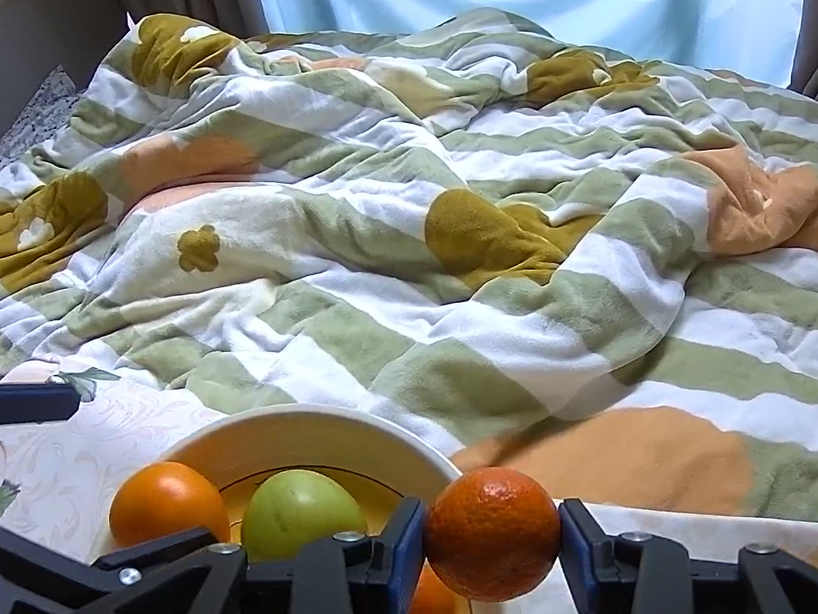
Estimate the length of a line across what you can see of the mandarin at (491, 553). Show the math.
Actual size ≈ 3.2 cm
Edge pixels: (491, 467), (491, 601)
Size in the image = 601 - 467 = 134 px
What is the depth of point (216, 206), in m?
0.65
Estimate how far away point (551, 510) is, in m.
0.13
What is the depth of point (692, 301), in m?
0.58
